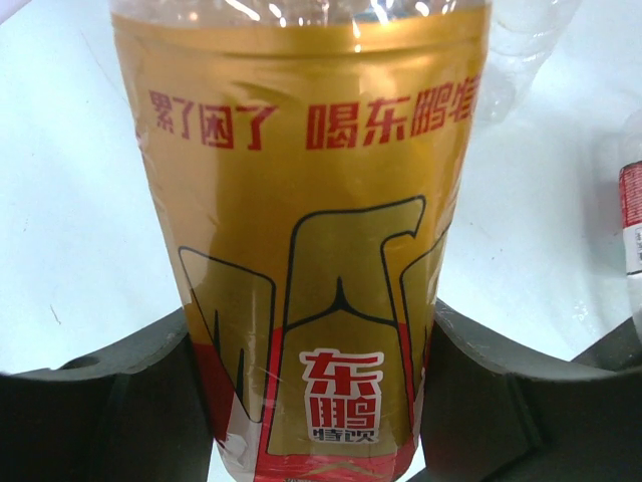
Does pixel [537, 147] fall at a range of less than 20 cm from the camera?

No

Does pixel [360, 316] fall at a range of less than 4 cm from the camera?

No

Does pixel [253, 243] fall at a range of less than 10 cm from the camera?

Yes

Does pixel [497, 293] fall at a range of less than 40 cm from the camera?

Yes

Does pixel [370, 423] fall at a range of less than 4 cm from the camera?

No

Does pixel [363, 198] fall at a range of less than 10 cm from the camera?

Yes

